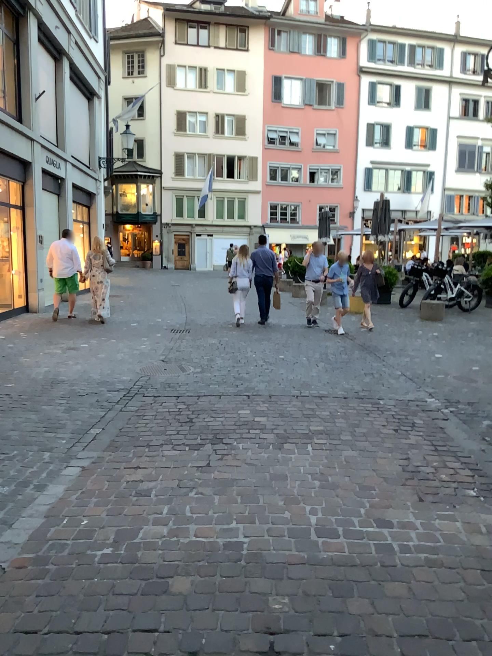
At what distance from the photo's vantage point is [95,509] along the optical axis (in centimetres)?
288

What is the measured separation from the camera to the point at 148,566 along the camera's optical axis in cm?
233

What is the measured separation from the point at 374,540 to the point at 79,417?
2798 millimetres

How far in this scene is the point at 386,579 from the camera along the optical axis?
223 centimetres

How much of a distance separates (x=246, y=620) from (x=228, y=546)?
0.51m

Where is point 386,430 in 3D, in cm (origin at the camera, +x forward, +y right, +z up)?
(422, 111, -86)

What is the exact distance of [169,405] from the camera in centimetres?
491

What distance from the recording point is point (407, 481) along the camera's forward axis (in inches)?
127

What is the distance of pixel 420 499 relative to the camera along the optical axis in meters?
2.98

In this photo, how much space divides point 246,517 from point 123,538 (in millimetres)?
614

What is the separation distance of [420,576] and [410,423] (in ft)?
7.42

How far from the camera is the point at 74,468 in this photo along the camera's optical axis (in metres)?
3.44

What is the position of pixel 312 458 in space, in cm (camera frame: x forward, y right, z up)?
(359, 45, -92)

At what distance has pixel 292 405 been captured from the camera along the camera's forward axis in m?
4.87

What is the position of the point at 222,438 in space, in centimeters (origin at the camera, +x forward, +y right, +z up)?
(403, -16, -88)

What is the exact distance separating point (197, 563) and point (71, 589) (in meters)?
0.52

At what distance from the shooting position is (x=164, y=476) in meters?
3.31
